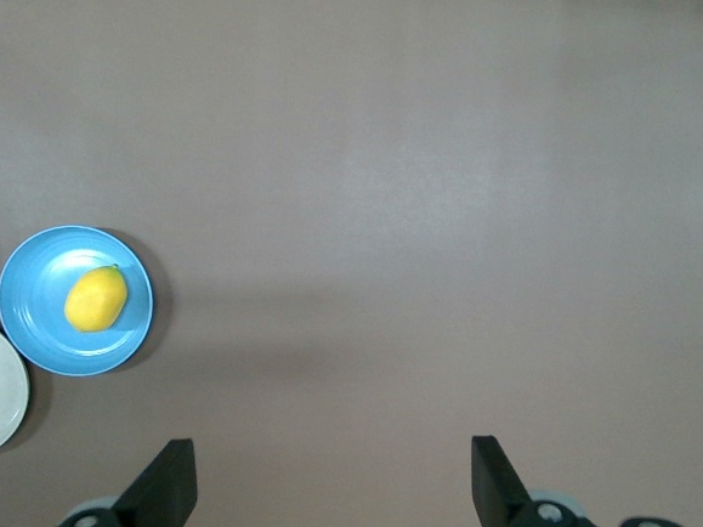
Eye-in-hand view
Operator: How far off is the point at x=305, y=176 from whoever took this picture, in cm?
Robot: 64
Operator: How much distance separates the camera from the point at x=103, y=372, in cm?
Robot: 65
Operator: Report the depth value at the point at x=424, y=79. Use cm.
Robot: 63
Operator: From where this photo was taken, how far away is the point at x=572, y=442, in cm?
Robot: 66
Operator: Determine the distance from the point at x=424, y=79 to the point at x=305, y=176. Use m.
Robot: 0.21
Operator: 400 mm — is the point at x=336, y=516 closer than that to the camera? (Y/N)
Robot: N.
